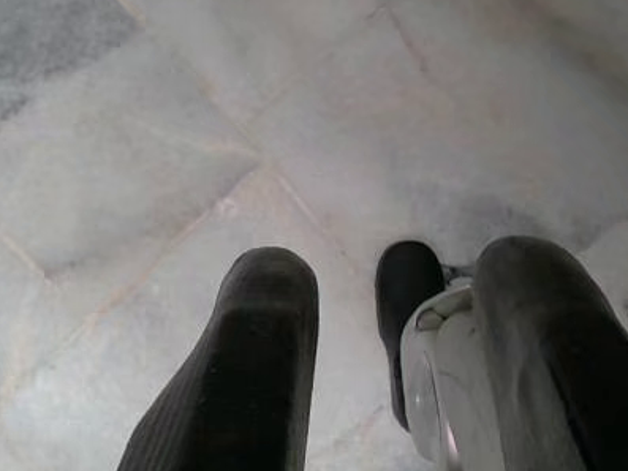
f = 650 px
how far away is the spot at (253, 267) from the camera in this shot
97 mm

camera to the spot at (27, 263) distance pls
654 mm

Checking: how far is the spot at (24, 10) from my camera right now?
642 mm

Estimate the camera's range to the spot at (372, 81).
629 mm

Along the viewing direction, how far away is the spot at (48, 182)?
649 mm

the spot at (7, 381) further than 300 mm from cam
yes

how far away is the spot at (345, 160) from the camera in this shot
633 mm

